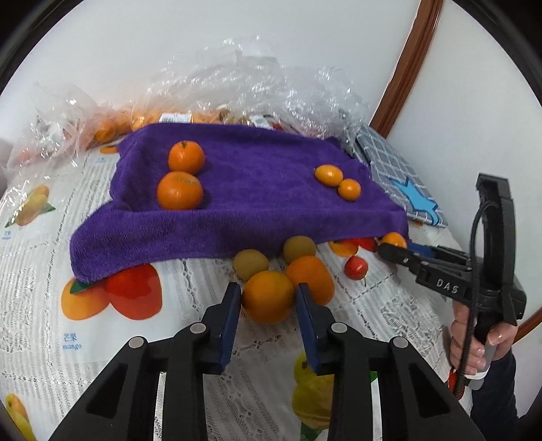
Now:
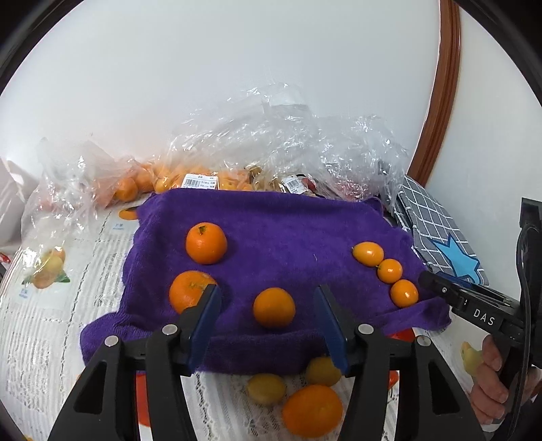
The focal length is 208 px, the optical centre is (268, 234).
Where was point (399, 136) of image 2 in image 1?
[360, 89]
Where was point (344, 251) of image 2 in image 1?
[307, 174]
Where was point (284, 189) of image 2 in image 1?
[252, 124]
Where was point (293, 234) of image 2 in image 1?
[261, 158]
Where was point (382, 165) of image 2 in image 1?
[342, 111]
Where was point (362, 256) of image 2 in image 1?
[323, 176]
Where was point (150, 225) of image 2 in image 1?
[136, 146]
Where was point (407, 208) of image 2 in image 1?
[364, 148]
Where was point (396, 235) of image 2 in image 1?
[354, 164]
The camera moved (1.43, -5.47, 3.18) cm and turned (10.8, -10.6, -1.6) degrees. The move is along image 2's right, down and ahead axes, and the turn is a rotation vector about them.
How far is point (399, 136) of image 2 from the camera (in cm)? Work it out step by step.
In image 1: (360, 89)
Lens distortion: too large to triangulate
Estimated depth ≈ 46.9 cm
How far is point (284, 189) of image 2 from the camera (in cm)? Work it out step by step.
In image 1: (252, 124)
Lens distortion: too large to triangulate
Estimated depth ≈ 33.0 cm
